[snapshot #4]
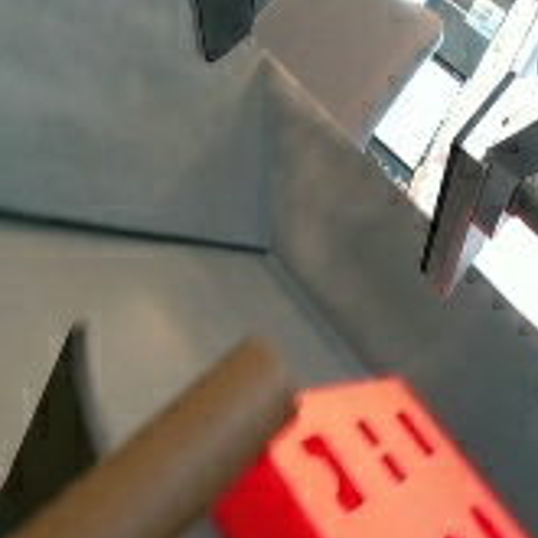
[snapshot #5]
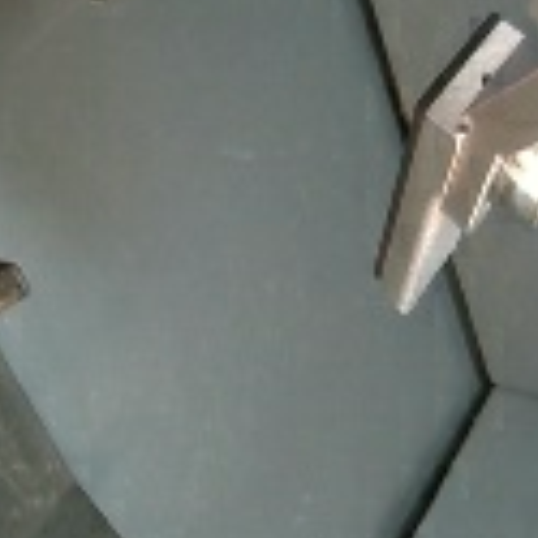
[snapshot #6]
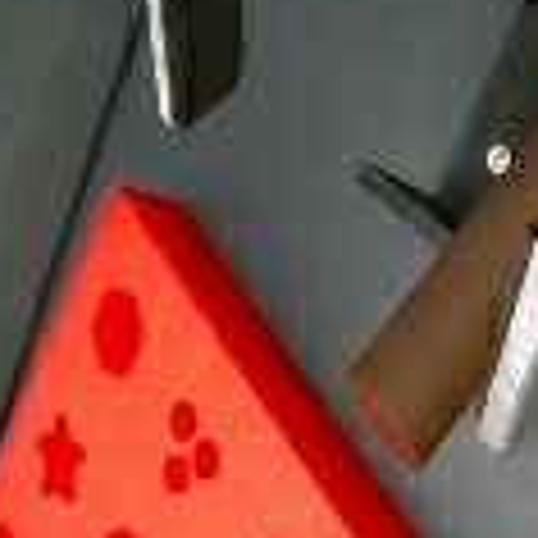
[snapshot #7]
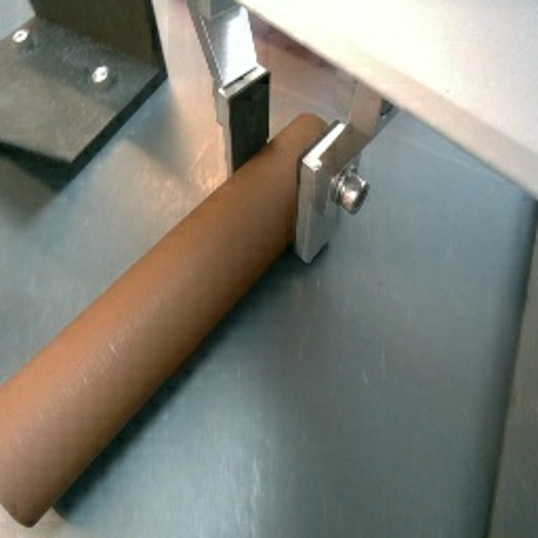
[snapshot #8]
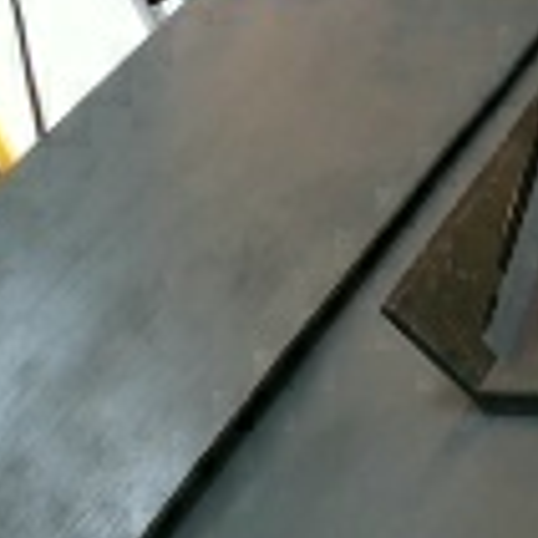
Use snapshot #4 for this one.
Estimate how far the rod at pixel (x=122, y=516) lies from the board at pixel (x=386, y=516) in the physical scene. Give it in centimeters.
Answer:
About 19 centimetres.
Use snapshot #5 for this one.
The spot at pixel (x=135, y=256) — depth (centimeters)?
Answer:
25 centimetres, roughly.
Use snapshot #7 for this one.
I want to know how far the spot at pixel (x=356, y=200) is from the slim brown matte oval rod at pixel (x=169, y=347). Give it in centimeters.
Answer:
Straight line: 7 centimetres.
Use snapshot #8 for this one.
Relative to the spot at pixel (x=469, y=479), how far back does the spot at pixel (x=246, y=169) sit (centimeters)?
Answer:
Roughly 21 centimetres farther from the camera.
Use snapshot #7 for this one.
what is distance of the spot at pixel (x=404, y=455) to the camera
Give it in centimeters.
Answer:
Roughly 11 centimetres from the viewpoint.
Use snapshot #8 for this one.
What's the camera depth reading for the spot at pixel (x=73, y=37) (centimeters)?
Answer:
The spot at pixel (x=73, y=37) sits about 59 centimetres away.
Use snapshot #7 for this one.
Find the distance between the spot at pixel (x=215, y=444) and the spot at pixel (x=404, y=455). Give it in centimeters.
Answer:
Approximately 6 centimetres.
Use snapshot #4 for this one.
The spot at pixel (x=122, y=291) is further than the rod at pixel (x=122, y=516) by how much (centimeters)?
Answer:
The gap is 23 centimetres.
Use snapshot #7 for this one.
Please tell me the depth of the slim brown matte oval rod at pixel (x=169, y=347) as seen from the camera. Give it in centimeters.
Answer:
11 centimetres or so.
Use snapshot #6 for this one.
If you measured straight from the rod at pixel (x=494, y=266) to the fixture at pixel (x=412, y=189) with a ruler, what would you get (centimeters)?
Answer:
Estimated: 6 centimetres.
